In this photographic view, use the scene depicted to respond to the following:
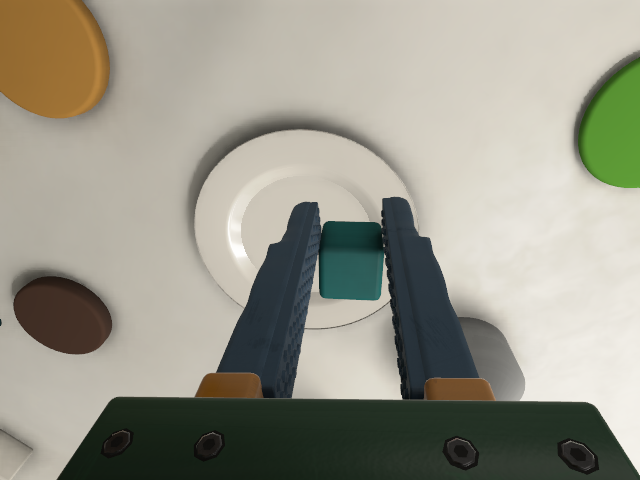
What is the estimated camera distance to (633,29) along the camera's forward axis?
24.6cm

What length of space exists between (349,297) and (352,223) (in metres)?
0.04

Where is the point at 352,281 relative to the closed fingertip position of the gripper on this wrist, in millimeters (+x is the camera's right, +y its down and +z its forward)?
(0, 29, -6)

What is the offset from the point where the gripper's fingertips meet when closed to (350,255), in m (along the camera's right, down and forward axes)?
(-0.001, 0.017, -0.012)

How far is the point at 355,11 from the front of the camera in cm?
25.4

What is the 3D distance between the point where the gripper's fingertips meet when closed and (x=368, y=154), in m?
0.13

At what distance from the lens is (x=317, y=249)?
151 millimetres

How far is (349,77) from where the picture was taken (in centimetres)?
27.5

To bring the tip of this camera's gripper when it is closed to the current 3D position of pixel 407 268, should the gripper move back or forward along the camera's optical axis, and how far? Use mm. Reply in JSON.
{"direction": "back", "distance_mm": 57}

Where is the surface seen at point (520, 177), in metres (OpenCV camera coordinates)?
(0.162, -0.051, 0.299)

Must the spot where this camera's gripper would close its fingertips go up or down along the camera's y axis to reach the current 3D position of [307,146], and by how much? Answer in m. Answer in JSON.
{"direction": "up", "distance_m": 0.062}

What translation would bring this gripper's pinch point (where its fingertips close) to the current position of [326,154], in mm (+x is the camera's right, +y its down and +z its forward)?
(-9, -57, 123)

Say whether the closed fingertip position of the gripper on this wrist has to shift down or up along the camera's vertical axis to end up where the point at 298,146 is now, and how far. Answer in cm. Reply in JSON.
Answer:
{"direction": "up", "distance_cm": 6.2}

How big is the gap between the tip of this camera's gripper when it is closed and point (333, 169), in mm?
137

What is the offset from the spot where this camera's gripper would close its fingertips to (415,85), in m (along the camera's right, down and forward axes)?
(0.057, -0.103, 0.106)

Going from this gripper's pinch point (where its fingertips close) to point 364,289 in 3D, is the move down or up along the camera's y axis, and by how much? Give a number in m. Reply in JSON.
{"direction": "down", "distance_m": 0.032}

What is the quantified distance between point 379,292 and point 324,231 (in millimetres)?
37

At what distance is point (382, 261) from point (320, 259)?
26 millimetres

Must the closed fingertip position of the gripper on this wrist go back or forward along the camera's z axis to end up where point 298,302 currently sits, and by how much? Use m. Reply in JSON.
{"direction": "back", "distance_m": 0.059}

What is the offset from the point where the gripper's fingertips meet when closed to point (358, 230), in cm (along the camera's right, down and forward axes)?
(0.4, 0.6, 0.1)
